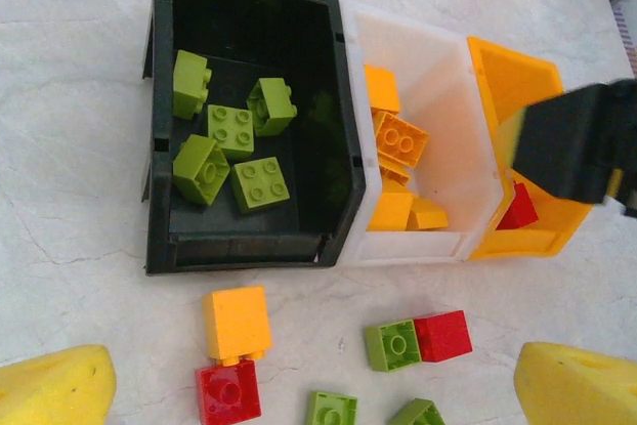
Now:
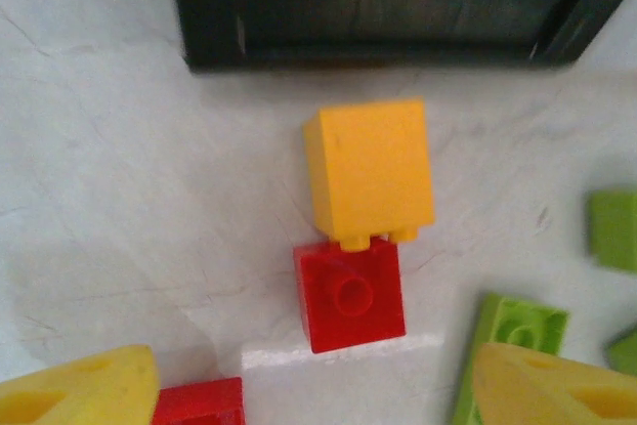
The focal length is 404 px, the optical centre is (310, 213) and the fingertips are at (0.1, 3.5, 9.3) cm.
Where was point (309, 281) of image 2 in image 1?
[204, 385]
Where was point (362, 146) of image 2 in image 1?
[233, 309]
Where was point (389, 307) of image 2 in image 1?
[251, 399]
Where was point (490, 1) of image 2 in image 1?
[289, 242]
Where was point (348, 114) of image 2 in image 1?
[226, 293]
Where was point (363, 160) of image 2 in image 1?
[233, 316]
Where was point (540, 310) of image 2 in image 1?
[341, 398]
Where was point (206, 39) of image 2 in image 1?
[158, 262]
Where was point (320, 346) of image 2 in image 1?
out of view
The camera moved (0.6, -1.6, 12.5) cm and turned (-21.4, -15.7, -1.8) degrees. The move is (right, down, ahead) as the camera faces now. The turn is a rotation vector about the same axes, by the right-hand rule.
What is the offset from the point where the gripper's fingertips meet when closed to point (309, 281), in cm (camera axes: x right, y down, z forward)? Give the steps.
In image 1: (204, 385)
Lens distortion: small
With the camera's turn undone = (204, 385) rotated by (21.4, 15.7, 1.8) degrees = (319, 220)
Shift in y = 220 - 281 = -61 px
Pixels from centre = 220 - 213 = 7 px
Depth = (focal length × move down - pixels from centre × move ahead) / shift = (404 × (-1.6) - 7 × 12.5) / (-61) = (-646.4 - 87.5) / (-61) = -733.9 / (-61) = 12.0 cm
Right of the camera = (x - centre x) × depth / focal length = (309 - 310) × 12.0 / 404 = 0.0 cm
Down from the camera = (y - centre y) × depth / focal length = (281 - 213) × 12.0 / 404 = 2.0 cm
Offset = (right, down, depth) - fingertips = (0.0, 2.0, 12.0) - (0.1, 3.5, 9.3) = (-0.1, -1.5, 2.7) cm
Would the fingertips close on that exact spot? no
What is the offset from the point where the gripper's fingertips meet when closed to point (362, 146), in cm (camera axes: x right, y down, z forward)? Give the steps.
In image 1: (233, 309)
Lens distortion: small, but there's too little parallax to triangulate reliably
Depth ≈ 11.6 cm
Right of the camera = (x - centre x) × depth / focal length = (362 - 310) × 11.6 / 404 = 1.5 cm
Down from the camera = (y - centre y) × depth / focal length = (146 - 213) × 11.6 / 404 = -1.9 cm
Offset = (right, down, depth) - fingertips = (1.5, -1.9, 11.6) - (0.1, 3.5, 9.3) = (1.4, -5.4, 2.3) cm
Would the fingertips close on that exact spot? no
